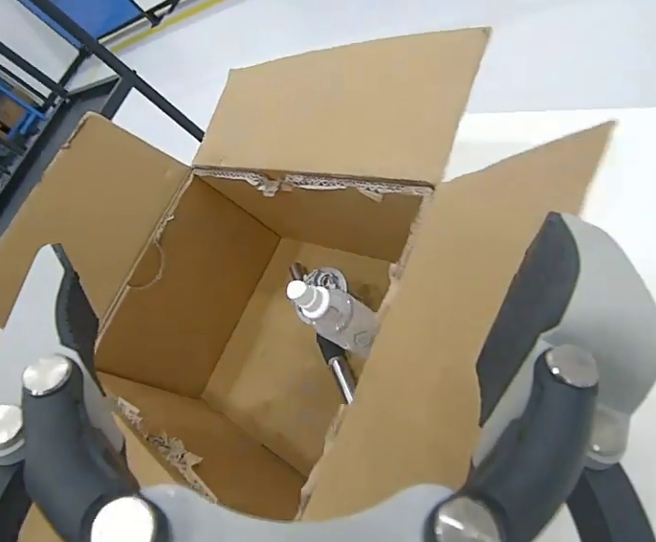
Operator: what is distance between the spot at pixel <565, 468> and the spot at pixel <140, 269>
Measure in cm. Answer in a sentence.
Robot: A straight line from the spot at pixel <565, 468> to the spot at pixel <140, 269> would be 46.1 cm long.
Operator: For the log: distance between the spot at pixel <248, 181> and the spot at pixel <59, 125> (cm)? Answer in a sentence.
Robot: The straight-line distance between the spot at pixel <248, 181> and the spot at pixel <59, 125> is 75.5 cm.
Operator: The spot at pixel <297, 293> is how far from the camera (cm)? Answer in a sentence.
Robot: The depth at the spot at pixel <297, 293> is 42.2 cm.
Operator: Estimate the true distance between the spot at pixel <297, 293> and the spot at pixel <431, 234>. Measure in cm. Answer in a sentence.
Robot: The vector from the spot at pixel <297, 293> to the spot at pixel <431, 234> has a length of 18.7 cm.
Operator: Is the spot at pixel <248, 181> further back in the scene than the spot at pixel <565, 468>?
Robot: Yes
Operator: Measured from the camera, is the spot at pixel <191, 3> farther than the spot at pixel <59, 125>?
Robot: Yes
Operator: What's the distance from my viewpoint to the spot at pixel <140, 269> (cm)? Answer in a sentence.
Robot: From the viewpoint of this photo, the spot at pixel <140, 269> is 47.1 cm away.
